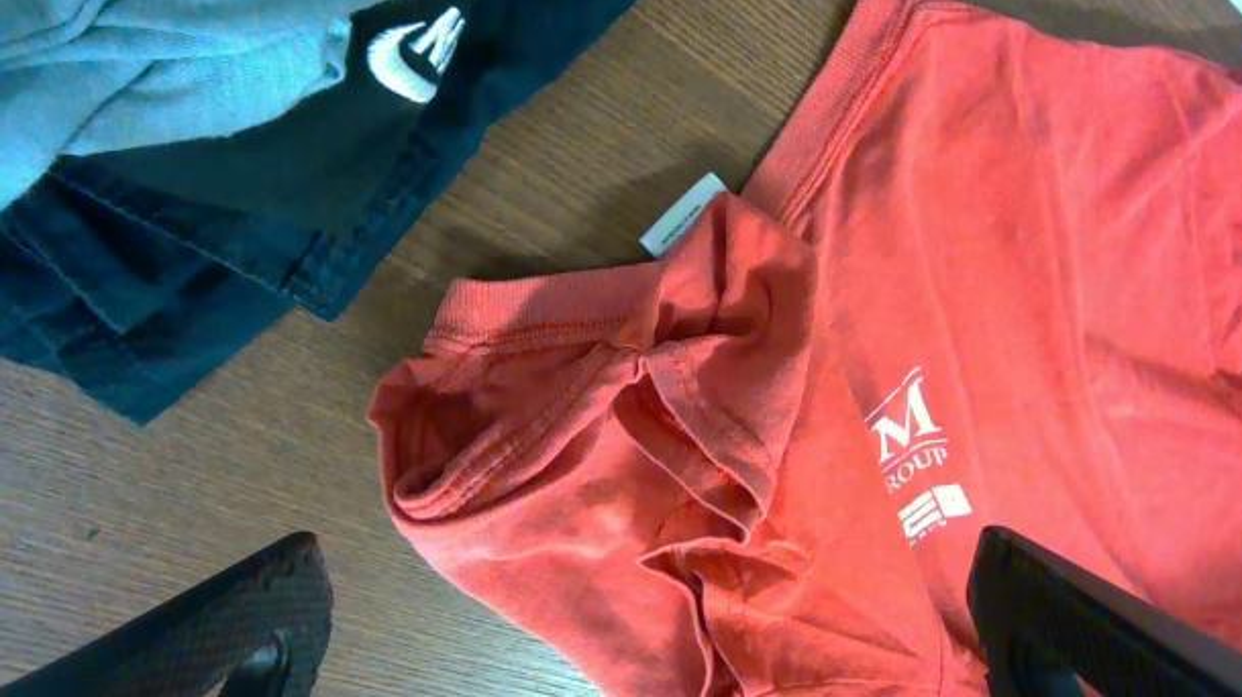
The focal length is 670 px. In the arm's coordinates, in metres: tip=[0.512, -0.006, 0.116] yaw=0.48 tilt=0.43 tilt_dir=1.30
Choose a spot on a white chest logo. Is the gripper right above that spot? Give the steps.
White chest logo: at (400, 78)
Where the gripper would land: (546, 400)
Error right in the picture: about -0.034 m
Error up in the picture: about 0.081 m
Picture right, in the arm's axes = (cos(yaw), sin(yaw)) = (cos(0.48), sin(0.48)) = (0.887, 0.462)
Picture up, in the arm's axes = (-sin(yaw), cos(yaw)) = (-0.462, 0.887)
Move = error right * picture right + error up * picture up = -0.034 * (0.887, 0.462) + 0.081 * (-0.462, 0.887) = (-0.068, 0.056) m
Goal = tip + move = (0.512, -0.006) + (-0.068, 0.056) = (0.444, 0.050) m
Distance to move = sqrt((-0.068)^2 + 0.056^2) = 0.088 m
Lined up (within 0.02 m)? 0.088 >= 0.02, so no
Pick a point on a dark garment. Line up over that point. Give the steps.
Dark garment: at (151, 276)
Where the gripper would land: (546, 400)
Error right in the picture: about -0.093 m
Error up in the picture: about 0.036 m
Picture right, in the arm's axes = (cos(yaw), sin(yaw)) = (cos(0.48), sin(0.48)) = (0.887, 0.462)
Picture up, in the arm's axes = (-sin(yaw), cos(yaw)) = (-0.462, 0.887)
Move = error right * picture right + error up * picture up = -0.093 * (0.887, 0.462) + 0.036 * (-0.462, 0.887) = (-0.099, -0.011) m
Goal = tip + move = (0.512, -0.006) + (-0.099, -0.011) = (0.413, -0.017) m
Distance to move = sqrt((-0.099)^2 + (-0.011)^2) = 0.100 m
Lined up to begin with (within 0.02 m)? 0.100 >= 0.02, so no
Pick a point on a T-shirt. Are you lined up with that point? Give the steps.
T-shirt: at (953, 339)
Where the gripper would land: (546, 400)
Error right in the picture: about 0.159 m
Error up in the picture: about 0.009 m
Picture right, in the arm's axes = (cos(yaw), sin(yaw)) = (cos(0.48), sin(0.48)) = (0.887, 0.462)
Picture up, in the arm's axes = (-sin(yaw), cos(yaw)) = (-0.462, 0.887)
Move = error right * picture right + error up * picture up = 0.159 * (0.887, 0.462) + 0.009 * (-0.462, 0.887) = (0.137, 0.081) m
Goal = tip + move = (0.512, -0.006) + (0.137, 0.081) = (0.649, 0.075) m
Distance to move = sqrt(0.137^2 + 0.081^2) = 0.159 m
Lined up (within 0.02 m)? 0.159 >= 0.02, so no
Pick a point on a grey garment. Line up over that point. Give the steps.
Grey garment: at (160, 54)
Where the gripper would land: (546, 400)
Error right in the picture: about -0.073 m
Error up in the picture: about 0.077 m
Picture right, in the arm's axes = (cos(yaw), sin(yaw)) = (cos(0.48), sin(0.48)) = (0.887, 0.462)
Picture up, in the arm's axes = (-sin(yaw), cos(yaw)) = (-0.462, 0.887)
Move = error right * picture right + error up * picture up = -0.073 * (0.887, 0.462) + 0.077 * (-0.462, 0.887) = (-0.100, 0.035) m
Goal = tip + move = (0.512, -0.006) + (-0.100, 0.035) = (0.412, 0.029) m
Distance to move = sqrt((-0.100)^2 + 0.035^2) = 0.106 m
Lined up to begin with (within 0.02 m)? 0.106 >= 0.02, so no
